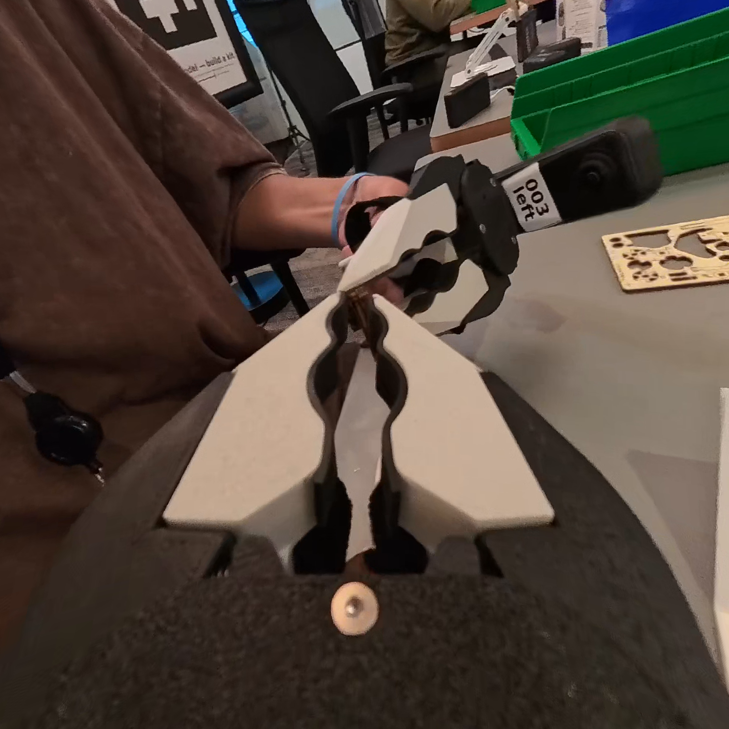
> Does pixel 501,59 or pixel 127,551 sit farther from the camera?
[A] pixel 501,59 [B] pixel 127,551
A
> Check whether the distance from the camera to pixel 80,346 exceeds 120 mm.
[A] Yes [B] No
A
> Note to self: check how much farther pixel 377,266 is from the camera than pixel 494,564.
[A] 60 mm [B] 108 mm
B
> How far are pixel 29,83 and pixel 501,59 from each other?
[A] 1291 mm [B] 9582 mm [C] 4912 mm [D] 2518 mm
A
